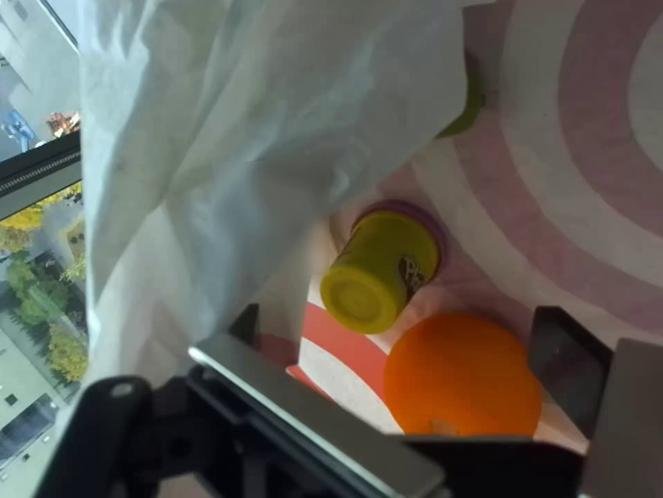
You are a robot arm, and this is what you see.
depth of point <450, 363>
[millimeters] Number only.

241

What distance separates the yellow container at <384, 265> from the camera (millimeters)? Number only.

225

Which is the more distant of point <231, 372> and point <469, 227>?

point <469, 227>

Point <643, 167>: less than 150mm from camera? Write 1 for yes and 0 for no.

0

